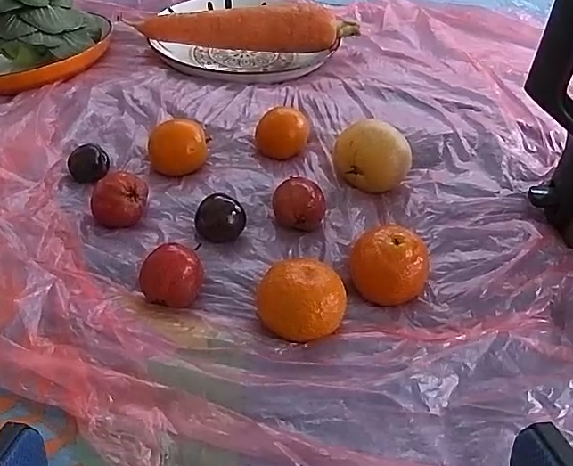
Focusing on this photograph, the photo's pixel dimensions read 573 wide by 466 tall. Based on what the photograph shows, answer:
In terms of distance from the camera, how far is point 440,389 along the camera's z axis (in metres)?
0.250

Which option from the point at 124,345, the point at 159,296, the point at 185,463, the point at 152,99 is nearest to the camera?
the point at 185,463

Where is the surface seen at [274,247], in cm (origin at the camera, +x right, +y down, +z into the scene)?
(-0.7, 0.8, 32.3)

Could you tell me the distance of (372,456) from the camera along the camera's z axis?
22.1 centimetres

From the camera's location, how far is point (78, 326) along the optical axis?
0.260 meters

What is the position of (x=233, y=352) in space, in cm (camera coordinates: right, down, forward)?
(-2.6, 5.8, 26.2)

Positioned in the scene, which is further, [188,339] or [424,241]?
[424,241]

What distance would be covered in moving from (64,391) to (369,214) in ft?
0.698

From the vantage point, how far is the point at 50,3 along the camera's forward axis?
0.470 meters

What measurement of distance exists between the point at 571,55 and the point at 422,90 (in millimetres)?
190

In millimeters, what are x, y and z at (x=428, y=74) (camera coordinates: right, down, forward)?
(134, -151, 491)

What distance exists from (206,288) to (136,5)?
45.1 cm

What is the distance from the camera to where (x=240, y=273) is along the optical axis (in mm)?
305

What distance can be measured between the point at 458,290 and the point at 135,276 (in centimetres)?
18.3

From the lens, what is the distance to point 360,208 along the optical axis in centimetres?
35.0

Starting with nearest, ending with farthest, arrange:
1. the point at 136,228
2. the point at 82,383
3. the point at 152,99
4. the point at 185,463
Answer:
the point at 185,463
the point at 82,383
the point at 136,228
the point at 152,99

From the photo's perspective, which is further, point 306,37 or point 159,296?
point 306,37

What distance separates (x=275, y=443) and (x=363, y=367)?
0.060 meters

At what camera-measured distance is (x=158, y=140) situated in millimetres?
359

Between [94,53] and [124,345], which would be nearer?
[124,345]

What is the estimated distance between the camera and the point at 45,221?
30.5cm

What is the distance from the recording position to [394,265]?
0.290 meters

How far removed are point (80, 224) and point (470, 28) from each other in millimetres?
540
